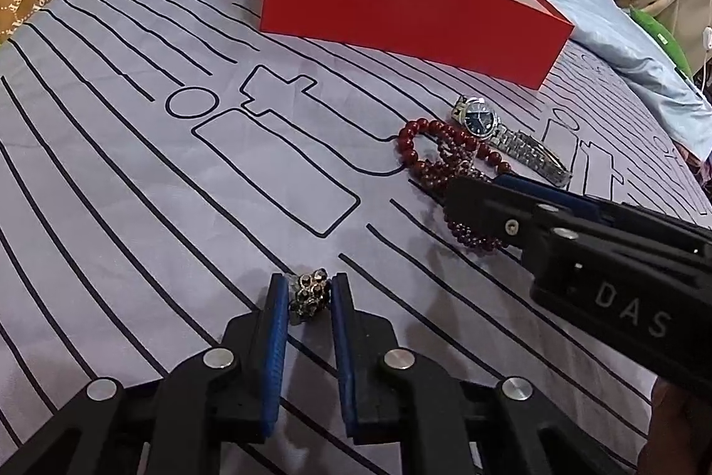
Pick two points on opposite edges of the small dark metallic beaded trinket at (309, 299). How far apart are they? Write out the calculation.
Real size ≈ 1.5 cm
Edge pixels: (308, 273), (310, 317)
Size in the image = √((310 - 308)² + (317 - 273)²) = 44 px
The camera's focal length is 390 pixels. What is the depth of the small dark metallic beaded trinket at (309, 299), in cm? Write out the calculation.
Distance = focal length · real size / size in the image = 390 · 1.5 / 44 = 13.3 cm
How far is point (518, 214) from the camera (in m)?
0.11
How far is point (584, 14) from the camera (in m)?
0.43
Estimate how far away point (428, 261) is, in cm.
14.9
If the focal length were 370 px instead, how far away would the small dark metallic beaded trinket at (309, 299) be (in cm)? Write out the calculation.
Distance = focal length · real size / size in the image = 370 · 1.5 / 44 = 12.6 cm
